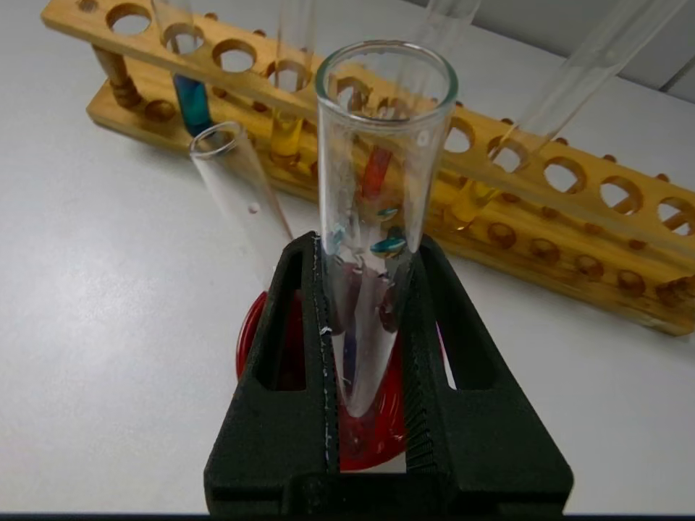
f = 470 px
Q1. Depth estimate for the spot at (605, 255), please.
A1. The spot at (605, 255) sits 31.5cm from the camera.

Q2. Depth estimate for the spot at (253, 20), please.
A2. The spot at (253, 20) sits 37.2cm from the camera.

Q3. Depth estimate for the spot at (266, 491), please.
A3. The spot at (266, 491) sits 7.6cm from the camera.

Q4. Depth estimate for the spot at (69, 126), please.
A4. The spot at (69, 126) sits 30.5cm from the camera.

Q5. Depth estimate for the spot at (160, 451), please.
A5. The spot at (160, 451) sits 23.6cm from the camera.

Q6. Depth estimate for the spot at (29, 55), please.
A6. The spot at (29, 55) sits 32.4cm from the camera.

